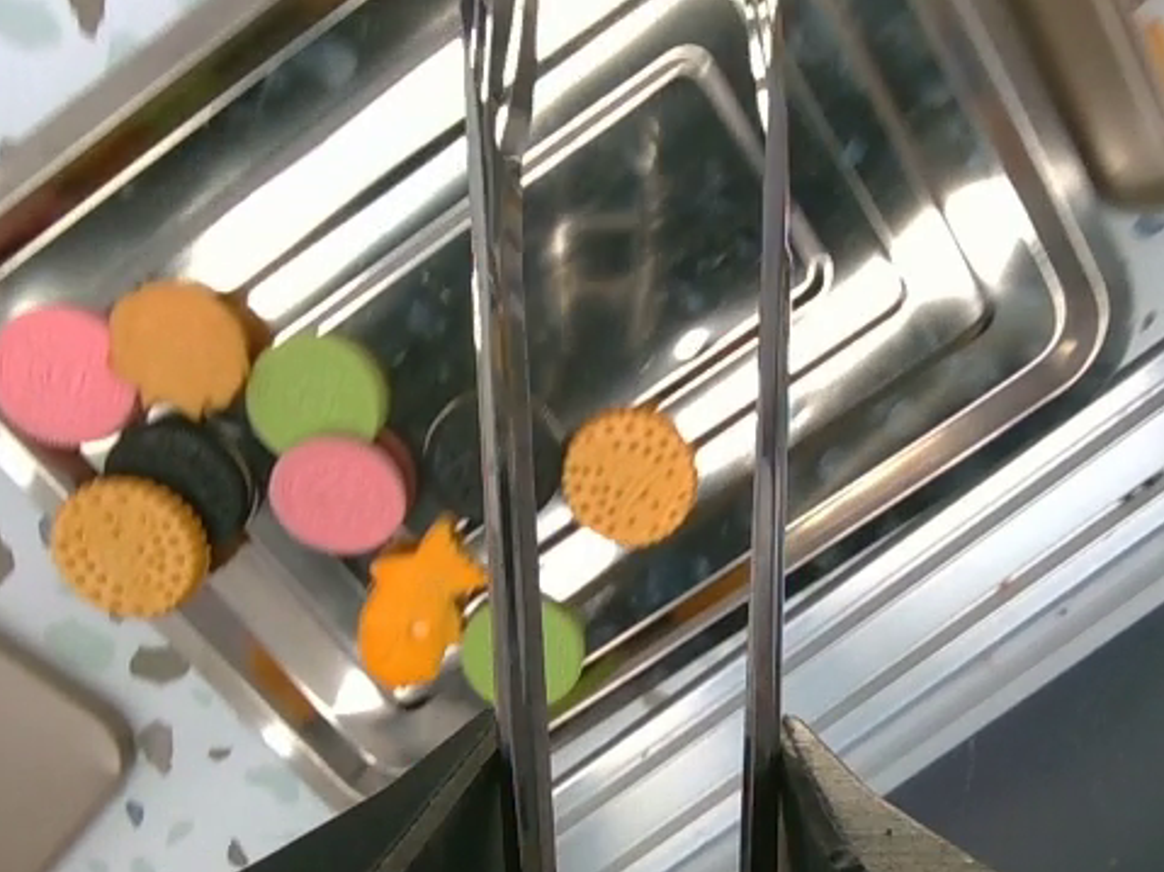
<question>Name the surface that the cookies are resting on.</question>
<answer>A shiny metal tray</answer>
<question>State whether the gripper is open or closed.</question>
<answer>Open</answer>
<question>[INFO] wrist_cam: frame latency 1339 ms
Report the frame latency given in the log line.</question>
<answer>The frame latency is 1339 ms.</answer>
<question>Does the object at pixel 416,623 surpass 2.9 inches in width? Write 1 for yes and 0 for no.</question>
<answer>0</answer>
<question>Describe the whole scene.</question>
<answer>A shiny metal tray holds toy-like cookies in pink, green, black and orange, including one shaped like a fish. Most of them are grouped toward the left side of the tray. Two long metal gripper fingers reach across the view from the bottom edge, and a speckled surface shows around the tray.</answer>
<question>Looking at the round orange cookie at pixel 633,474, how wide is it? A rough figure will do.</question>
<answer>2 inches.</answer>
